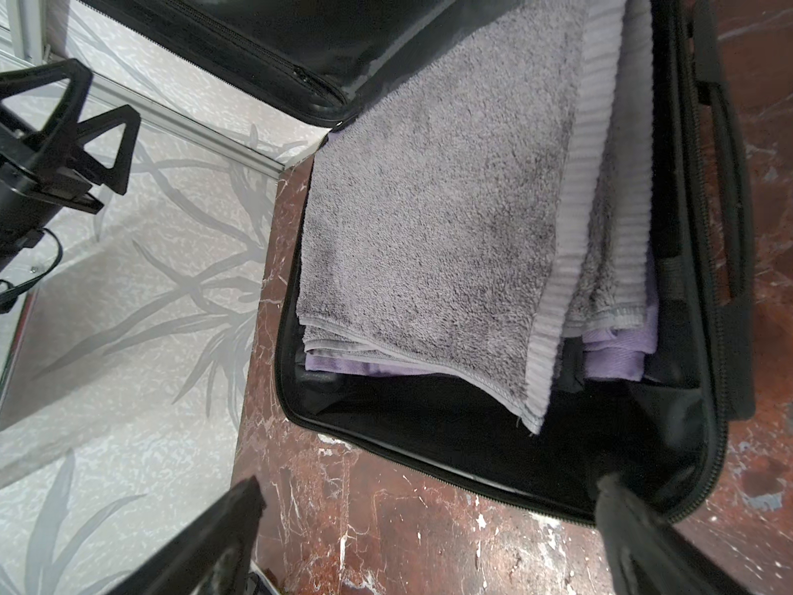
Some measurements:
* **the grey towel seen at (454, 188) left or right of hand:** Right.
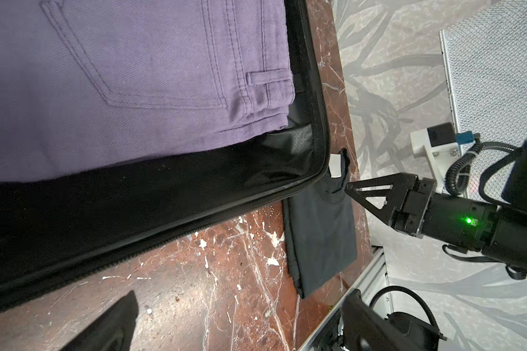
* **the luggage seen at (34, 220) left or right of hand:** Left.
